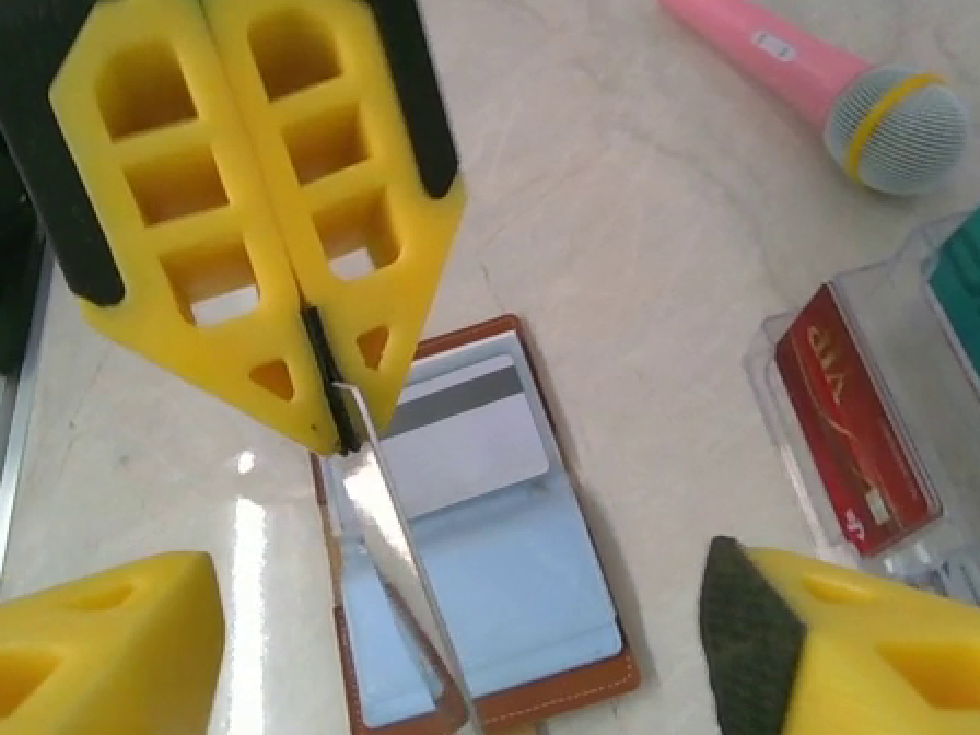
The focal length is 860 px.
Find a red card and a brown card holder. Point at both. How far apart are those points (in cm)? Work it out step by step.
Red card: pixel (873, 488), depth ≈ 29.0 cm
Brown card holder: pixel (519, 707), depth ≈ 29.8 cm
Difference across the image ≈ 14.3 cm
Depth difference = 29.8 - 29.0 = 0.8 cm
Total distance = sqrt(difference across the image^2 + depth difference^2) = sqrt(14.3^2 + 0.8^2) = 14.3 cm
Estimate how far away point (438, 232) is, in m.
0.11
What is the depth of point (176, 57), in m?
0.10
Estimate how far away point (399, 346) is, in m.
0.11
